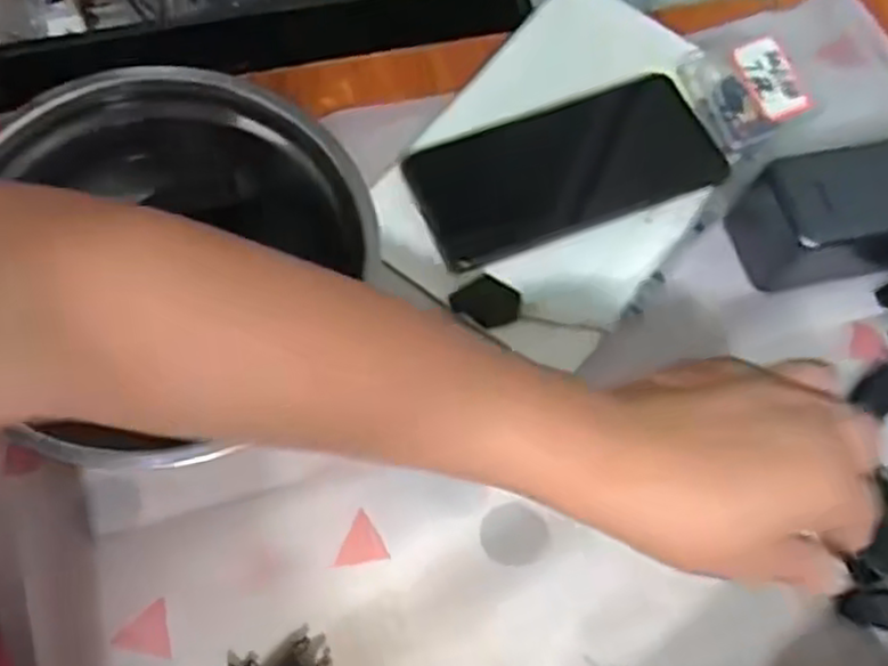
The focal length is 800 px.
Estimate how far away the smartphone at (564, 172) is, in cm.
44.4
